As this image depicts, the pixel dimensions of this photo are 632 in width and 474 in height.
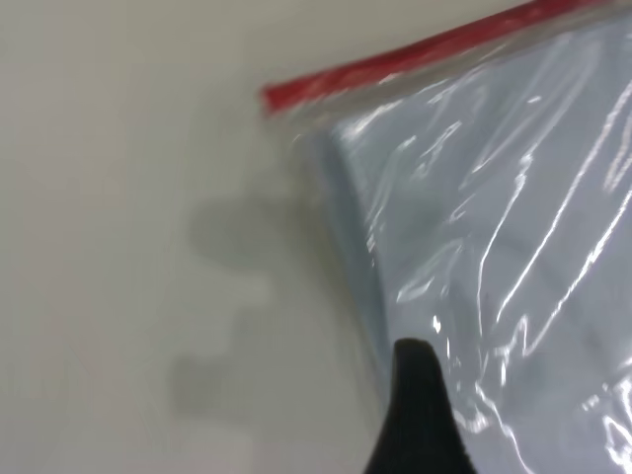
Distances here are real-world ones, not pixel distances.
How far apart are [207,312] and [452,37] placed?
0.162 m

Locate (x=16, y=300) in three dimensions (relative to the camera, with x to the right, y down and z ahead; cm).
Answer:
(-13.5, 2.5, 26.9)

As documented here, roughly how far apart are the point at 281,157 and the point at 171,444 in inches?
5.34

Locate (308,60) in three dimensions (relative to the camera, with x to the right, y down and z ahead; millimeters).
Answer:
(-6, -82, 271)

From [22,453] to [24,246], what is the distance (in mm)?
91

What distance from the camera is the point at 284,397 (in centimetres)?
27.1

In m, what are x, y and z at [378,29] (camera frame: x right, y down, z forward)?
(0.025, -0.096, 0.271)

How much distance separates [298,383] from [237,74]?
5.56 inches

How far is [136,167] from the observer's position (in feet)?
0.893

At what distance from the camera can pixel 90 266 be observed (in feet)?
0.886

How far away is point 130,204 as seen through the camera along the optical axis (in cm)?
27.1

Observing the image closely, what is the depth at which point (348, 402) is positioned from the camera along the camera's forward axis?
264mm

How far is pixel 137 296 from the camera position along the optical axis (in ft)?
0.881

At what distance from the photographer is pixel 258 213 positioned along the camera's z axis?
270 mm

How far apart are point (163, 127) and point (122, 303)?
0.081 m

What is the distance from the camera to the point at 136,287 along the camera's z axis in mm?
269

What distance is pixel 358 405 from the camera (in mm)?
264

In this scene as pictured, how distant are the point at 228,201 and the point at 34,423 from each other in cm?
12.9
